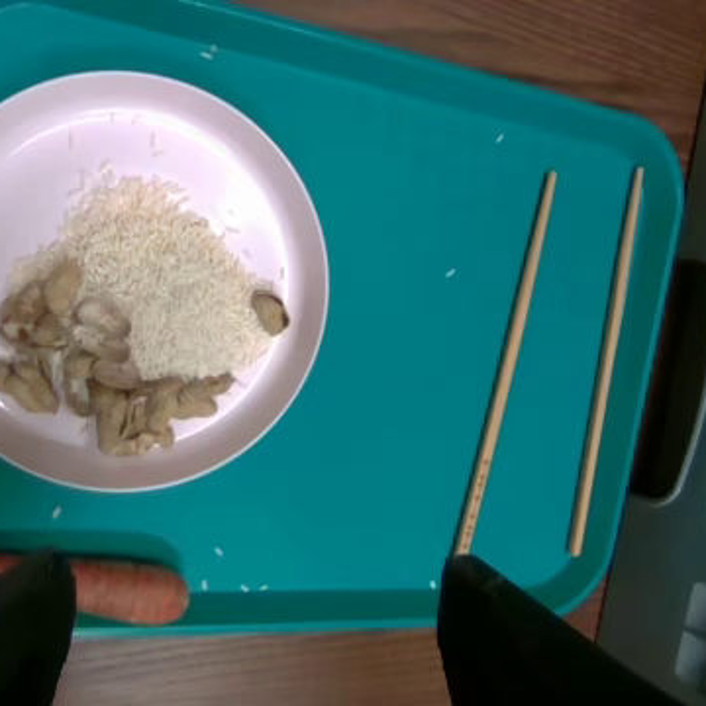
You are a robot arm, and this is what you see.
(1) Of the two upright gridlines in a rule-of-thirds overlay, which one, right or left, is more distant from the white plate at (136, 124)?
Solution: Right.
(2) To move the white plate at (136, 124) away from the middle of the image, do I slide it right or left?
Solution: Left.
